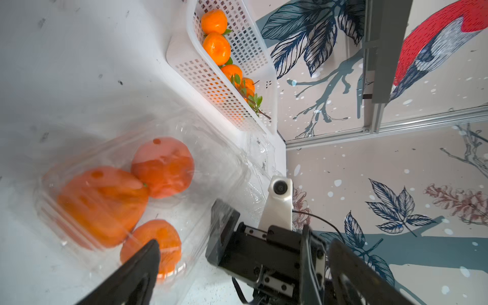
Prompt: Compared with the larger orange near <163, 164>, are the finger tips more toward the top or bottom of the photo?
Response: Bottom.

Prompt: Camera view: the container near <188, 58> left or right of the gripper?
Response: left

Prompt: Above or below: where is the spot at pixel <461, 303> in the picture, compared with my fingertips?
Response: Below.

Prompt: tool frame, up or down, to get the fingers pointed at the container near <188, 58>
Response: up

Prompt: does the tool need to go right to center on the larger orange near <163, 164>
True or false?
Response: False.

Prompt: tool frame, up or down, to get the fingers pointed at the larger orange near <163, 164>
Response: down

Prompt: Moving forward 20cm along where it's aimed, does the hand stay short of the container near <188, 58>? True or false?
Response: True.

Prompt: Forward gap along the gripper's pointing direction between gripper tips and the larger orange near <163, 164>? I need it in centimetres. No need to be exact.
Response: 11

